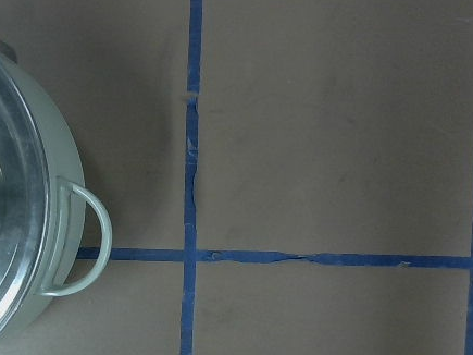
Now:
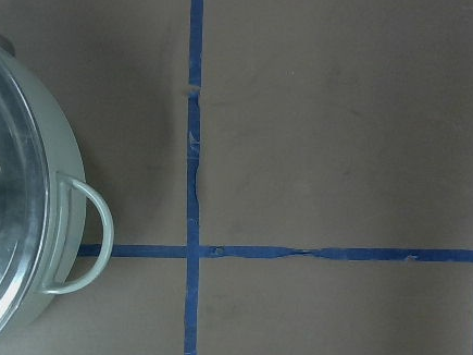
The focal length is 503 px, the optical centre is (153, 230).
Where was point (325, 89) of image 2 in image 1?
[321, 98]
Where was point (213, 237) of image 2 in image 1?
[210, 242]
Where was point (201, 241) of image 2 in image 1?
[198, 245]
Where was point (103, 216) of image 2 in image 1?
[102, 220]
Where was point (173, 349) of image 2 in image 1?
[169, 351]
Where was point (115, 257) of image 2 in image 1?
[114, 260]
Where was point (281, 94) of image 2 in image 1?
[277, 101]
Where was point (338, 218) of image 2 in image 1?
[333, 224]
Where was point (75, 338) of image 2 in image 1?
[73, 339]
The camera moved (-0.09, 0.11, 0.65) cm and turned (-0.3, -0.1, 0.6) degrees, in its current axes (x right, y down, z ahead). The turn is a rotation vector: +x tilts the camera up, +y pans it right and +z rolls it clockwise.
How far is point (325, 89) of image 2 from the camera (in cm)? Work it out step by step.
In image 1: (321, 98)
Lens distortion: small
Without the rotation = (321, 98) rotated by (0.3, 0.1, -0.6) degrees = (321, 93)
Disparity in x = 321 - 325 = -4 px, too small to triangulate
Depth by eye: about 40.0 cm
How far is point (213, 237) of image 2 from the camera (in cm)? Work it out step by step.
In image 1: (210, 242)
Lens distortion: small
Without the rotation = (210, 242) rotated by (0.3, 0.1, -0.6) degrees = (211, 239)
Disparity in x = 211 - 213 = -2 px, too small to triangulate
Depth by eye: about 40.9 cm
